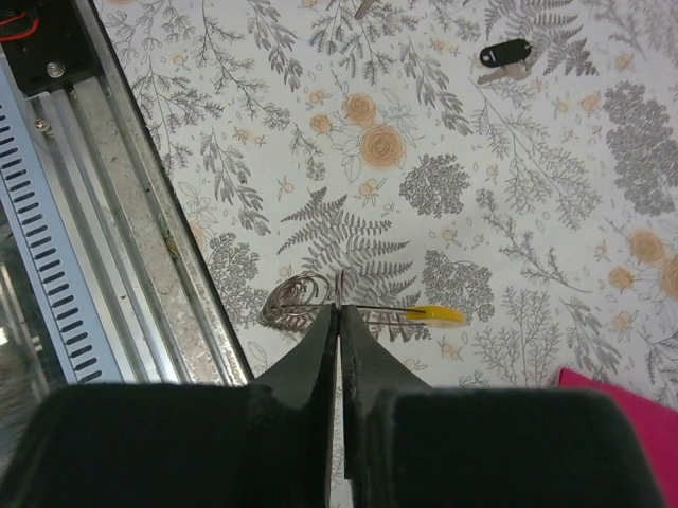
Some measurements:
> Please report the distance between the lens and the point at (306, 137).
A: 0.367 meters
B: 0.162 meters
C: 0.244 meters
A
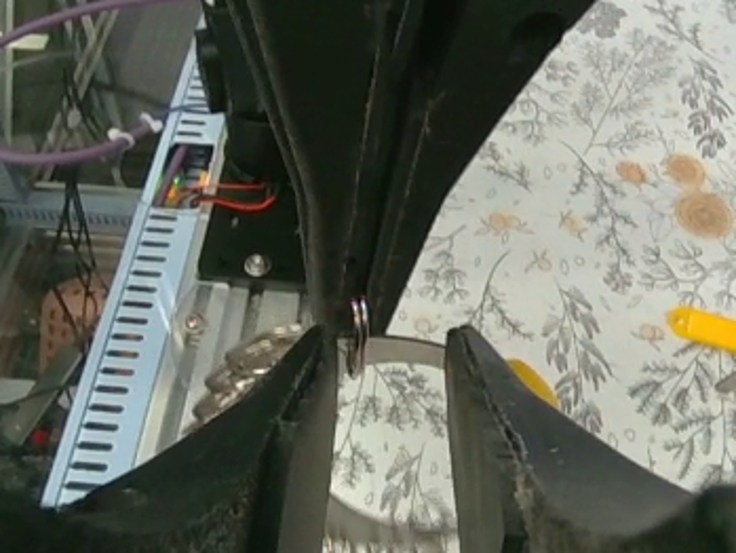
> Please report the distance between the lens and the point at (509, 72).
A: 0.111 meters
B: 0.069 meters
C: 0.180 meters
A
